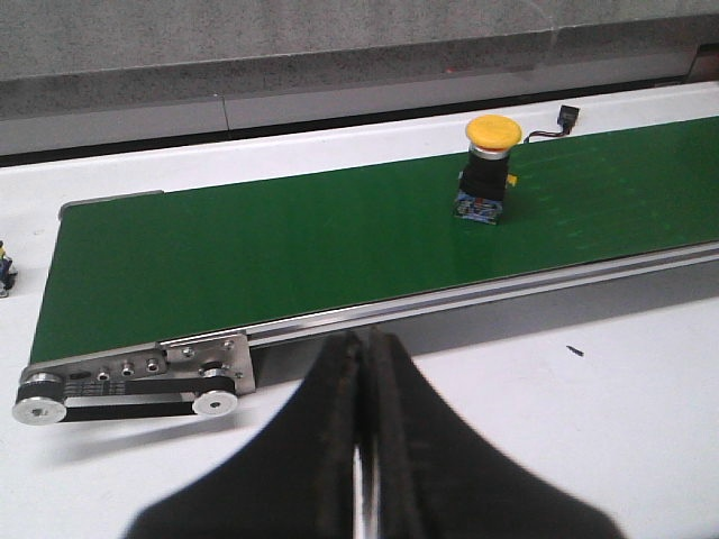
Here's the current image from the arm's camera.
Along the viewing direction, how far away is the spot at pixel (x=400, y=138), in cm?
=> about 62.7cm
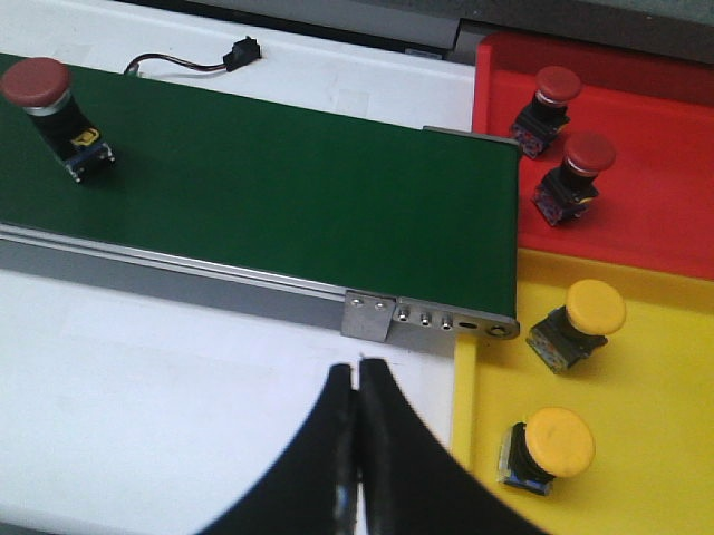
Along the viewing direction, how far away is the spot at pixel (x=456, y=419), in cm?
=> about 35.8cm
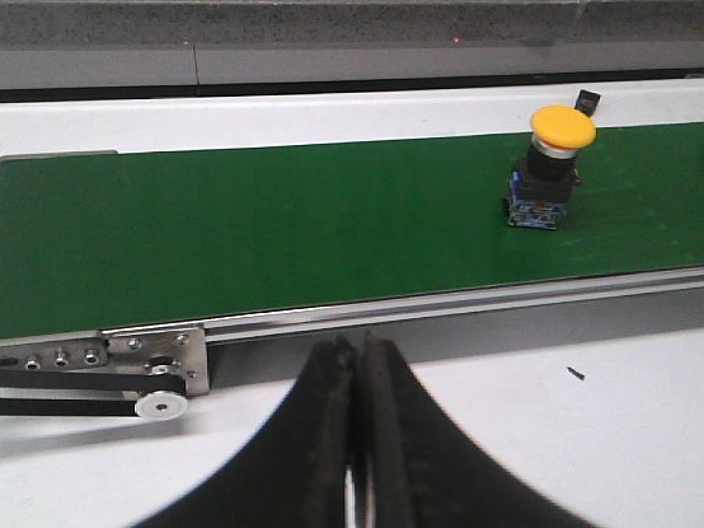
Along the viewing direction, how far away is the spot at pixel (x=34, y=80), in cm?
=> about 56.8cm
